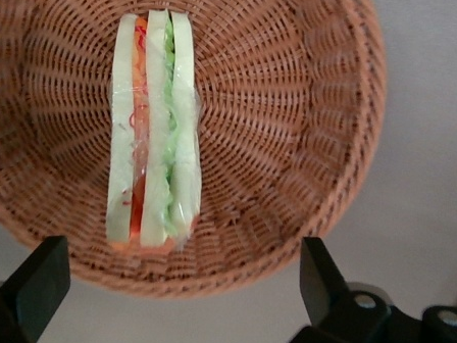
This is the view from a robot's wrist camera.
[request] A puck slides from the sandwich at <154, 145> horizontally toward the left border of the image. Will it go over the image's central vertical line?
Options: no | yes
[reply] no
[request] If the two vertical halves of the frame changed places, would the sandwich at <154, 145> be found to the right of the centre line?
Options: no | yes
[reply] yes
